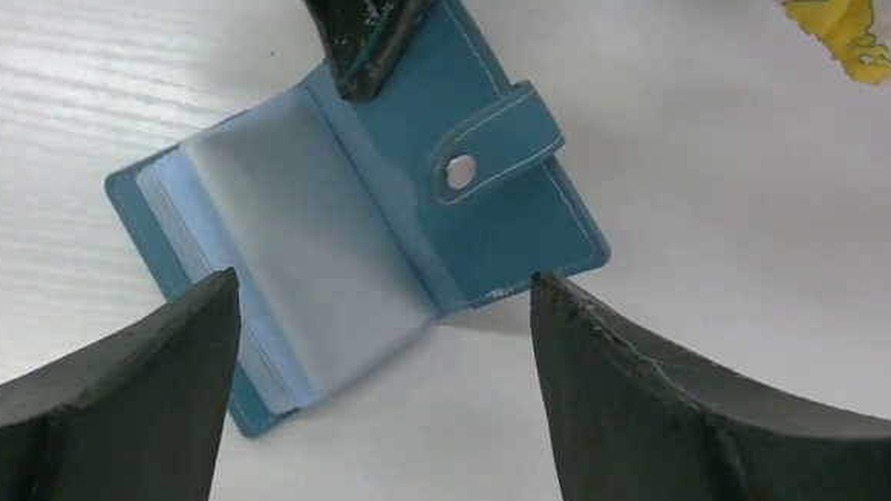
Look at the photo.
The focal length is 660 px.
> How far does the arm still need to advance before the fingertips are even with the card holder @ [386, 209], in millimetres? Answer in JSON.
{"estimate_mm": 69}
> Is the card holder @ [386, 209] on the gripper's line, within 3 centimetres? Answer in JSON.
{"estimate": false}
